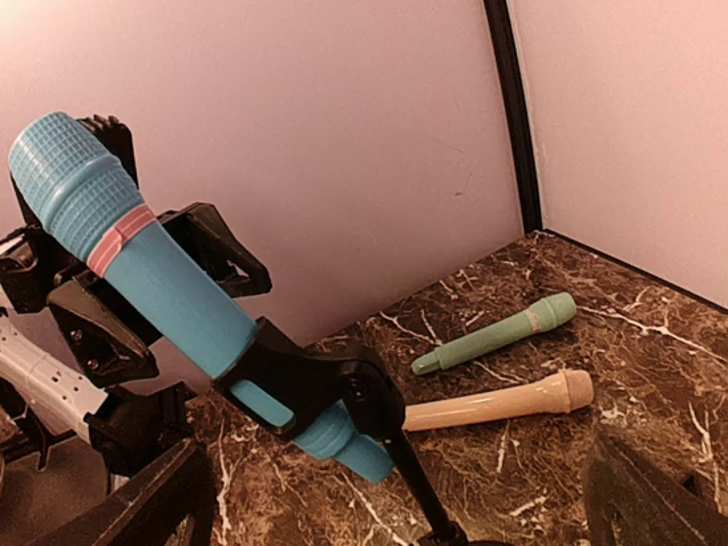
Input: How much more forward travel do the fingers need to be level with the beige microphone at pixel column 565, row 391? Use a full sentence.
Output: The gripper's remaining advance to be level with the beige microphone at pixel column 565, row 391 is 0.271 m.
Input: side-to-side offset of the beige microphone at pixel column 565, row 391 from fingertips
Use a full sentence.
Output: The left-right offset of the beige microphone at pixel column 565, row 391 with respect to the end effector is 0.176 m to the right.
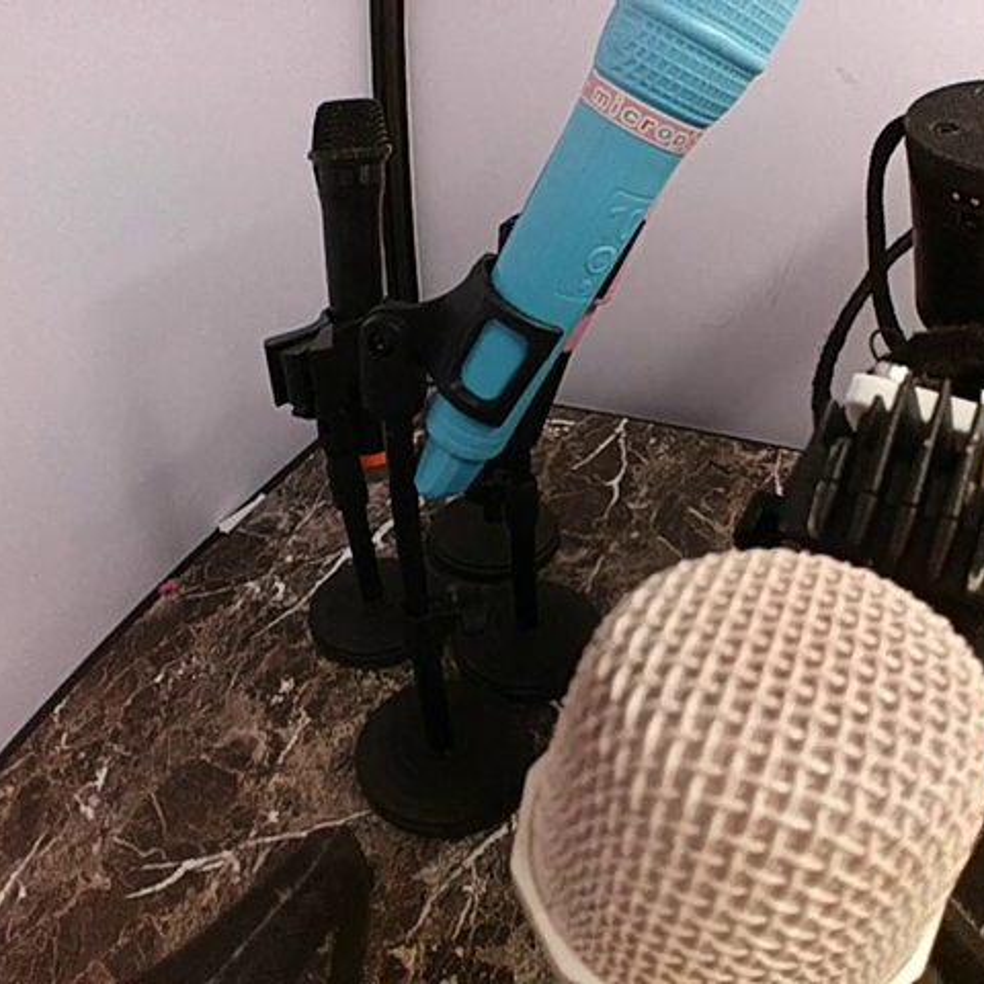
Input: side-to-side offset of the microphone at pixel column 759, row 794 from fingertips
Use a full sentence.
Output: The left-right offset of the microphone at pixel column 759, row 794 with respect to the end effector is 0.010 m to the right.
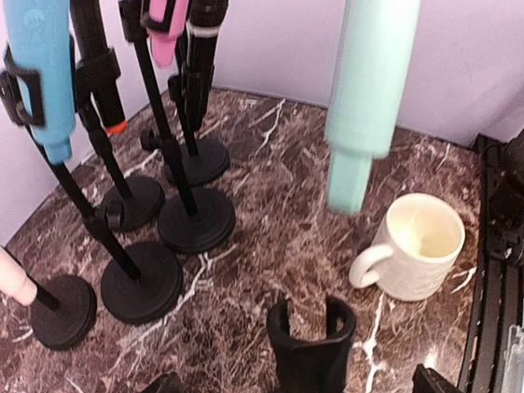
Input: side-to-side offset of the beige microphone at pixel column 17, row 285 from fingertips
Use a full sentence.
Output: The left-right offset of the beige microphone at pixel column 17, row 285 with respect to the end effector is 0.255 m to the left.
